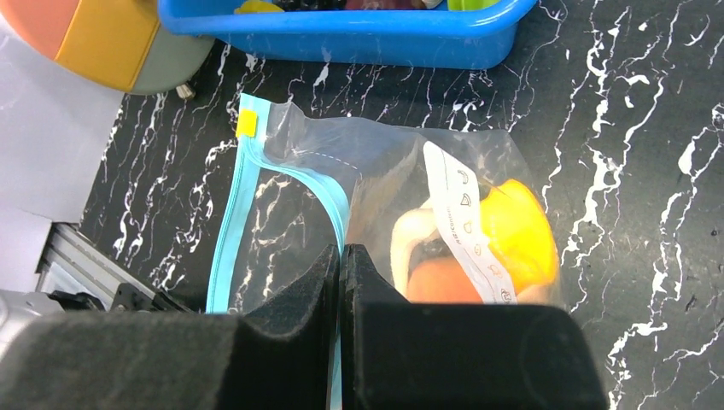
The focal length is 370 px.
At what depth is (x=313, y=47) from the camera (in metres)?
0.394

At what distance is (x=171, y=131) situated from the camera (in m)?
0.556

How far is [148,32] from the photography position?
0.437 m

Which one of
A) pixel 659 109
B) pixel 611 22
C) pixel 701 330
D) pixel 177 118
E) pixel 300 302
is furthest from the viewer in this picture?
pixel 177 118

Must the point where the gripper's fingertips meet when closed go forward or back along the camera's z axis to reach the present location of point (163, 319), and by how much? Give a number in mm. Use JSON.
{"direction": "back", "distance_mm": 116}

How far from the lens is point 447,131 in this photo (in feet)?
1.231

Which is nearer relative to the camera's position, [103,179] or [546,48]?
[546,48]

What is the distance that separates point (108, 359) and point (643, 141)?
382 mm

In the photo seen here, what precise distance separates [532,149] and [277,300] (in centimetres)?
31.7

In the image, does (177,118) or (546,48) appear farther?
(177,118)

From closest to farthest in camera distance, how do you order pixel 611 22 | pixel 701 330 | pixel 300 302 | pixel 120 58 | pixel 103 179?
pixel 300 302, pixel 701 330, pixel 611 22, pixel 120 58, pixel 103 179

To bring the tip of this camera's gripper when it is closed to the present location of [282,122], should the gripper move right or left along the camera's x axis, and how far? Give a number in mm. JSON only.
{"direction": "left", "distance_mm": 35}

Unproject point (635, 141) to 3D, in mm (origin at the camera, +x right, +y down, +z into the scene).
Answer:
(230, -57, 308)

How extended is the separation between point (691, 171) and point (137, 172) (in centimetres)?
67.9

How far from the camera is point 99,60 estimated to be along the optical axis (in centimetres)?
41.0

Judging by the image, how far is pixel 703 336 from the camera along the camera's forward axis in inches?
10.78

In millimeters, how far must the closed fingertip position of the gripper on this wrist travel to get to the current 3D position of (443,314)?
116

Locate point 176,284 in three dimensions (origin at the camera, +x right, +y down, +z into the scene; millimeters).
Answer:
(-257, 105, 509)

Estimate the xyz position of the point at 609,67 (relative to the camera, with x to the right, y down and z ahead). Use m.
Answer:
(0.218, -0.125, 0.324)

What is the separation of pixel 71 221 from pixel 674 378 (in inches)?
33.08

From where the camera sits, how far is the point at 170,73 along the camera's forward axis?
0.480 metres

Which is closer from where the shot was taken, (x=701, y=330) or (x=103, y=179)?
(x=701, y=330)

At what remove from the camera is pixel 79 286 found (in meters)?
0.604

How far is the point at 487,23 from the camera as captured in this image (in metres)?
0.248

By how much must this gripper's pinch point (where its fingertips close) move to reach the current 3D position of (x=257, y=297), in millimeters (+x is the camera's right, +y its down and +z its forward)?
(-118, 90, 297)

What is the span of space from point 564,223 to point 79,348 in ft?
1.159
